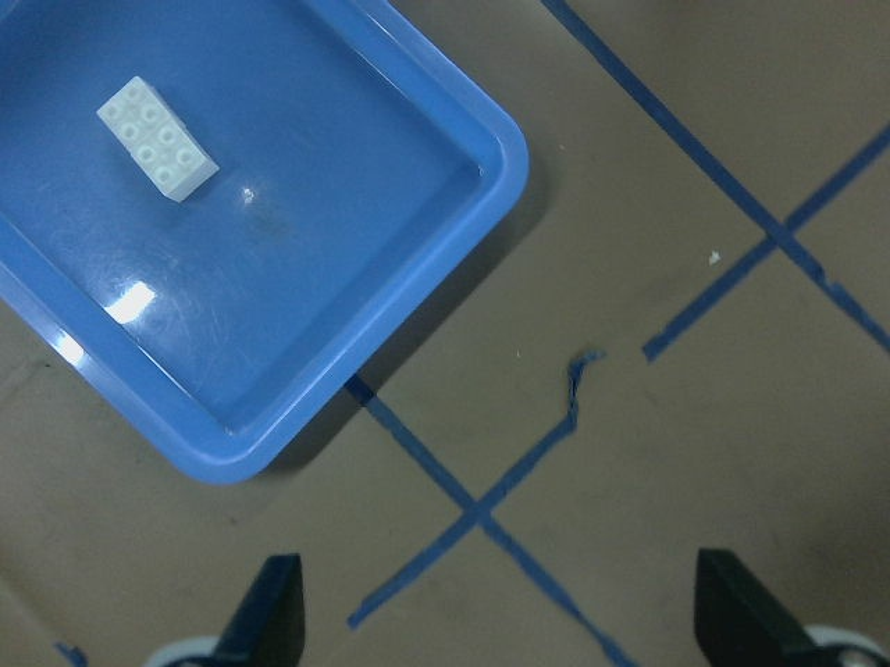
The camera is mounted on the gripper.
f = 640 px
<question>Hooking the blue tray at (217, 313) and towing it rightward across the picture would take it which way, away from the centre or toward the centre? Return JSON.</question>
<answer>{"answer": "toward the centre"}</answer>
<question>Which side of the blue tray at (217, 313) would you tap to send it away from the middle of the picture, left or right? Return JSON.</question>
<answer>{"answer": "right"}</answer>
